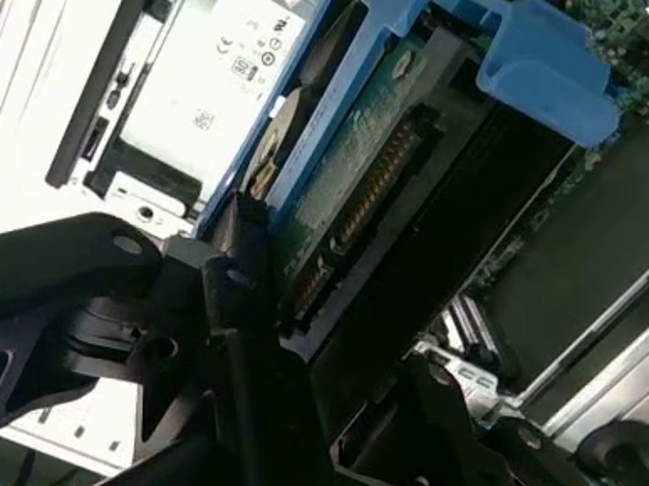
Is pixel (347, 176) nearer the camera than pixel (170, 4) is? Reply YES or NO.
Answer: YES
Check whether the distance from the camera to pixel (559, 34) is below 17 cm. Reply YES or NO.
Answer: YES
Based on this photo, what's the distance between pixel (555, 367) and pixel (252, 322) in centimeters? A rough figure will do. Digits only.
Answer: 38
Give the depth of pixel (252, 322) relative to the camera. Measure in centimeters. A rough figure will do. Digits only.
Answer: 11
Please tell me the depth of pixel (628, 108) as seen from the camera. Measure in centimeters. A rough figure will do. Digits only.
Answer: 53
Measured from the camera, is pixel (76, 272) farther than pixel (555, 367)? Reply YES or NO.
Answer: NO
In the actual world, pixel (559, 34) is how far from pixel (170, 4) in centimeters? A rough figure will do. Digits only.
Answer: 26
